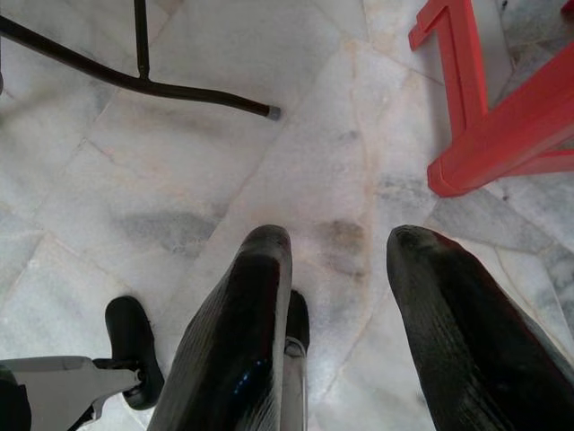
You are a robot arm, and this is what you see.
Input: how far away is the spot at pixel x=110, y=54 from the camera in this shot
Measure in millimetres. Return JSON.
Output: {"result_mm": 732}
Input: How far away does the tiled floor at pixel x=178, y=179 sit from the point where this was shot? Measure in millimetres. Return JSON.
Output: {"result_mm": 687}
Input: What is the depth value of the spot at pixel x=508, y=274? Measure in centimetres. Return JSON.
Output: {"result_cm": 64.7}
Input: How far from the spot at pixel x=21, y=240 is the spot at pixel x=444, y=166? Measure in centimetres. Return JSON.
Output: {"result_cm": 78.0}
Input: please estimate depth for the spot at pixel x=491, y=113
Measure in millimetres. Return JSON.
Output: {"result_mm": 482}
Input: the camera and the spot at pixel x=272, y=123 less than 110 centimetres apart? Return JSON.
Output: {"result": true}
